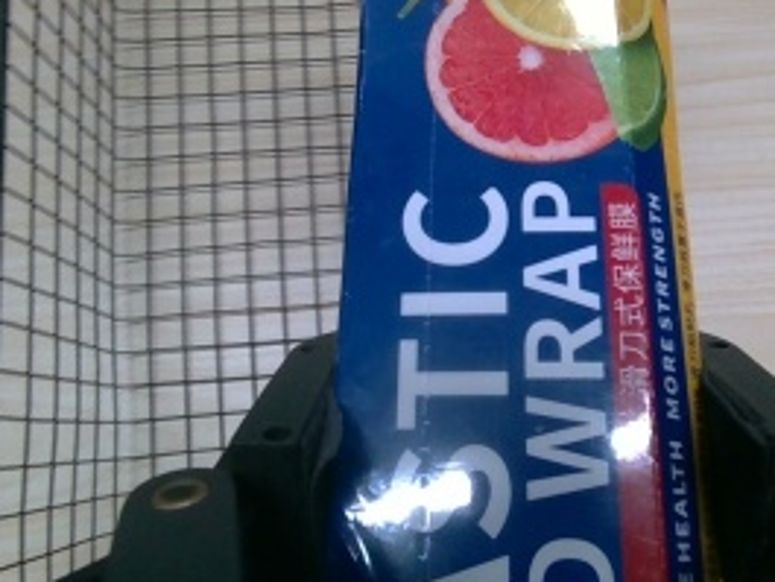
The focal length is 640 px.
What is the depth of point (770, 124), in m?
0.271
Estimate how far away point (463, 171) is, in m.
0.092
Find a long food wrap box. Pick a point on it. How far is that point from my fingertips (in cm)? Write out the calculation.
Where the fingertips would meet: pixel (505, 372), depth ≈ 11.2 cm
Long food wrap box: pixel (519, 568), depth ≈ 7.6 cm
Forward = object depth - fingertip depth = 7.6 - 11.2 = -3.6 cm
Right of the fingertips ≈ -0.2 cm
Down from the fingertips ≈ 2.1 cm
Total distance = √(forward² + right² + down²) = √((-3.6)² + (-0.2)² + 2.1²) = 4.2 cm
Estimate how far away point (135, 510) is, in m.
0.064
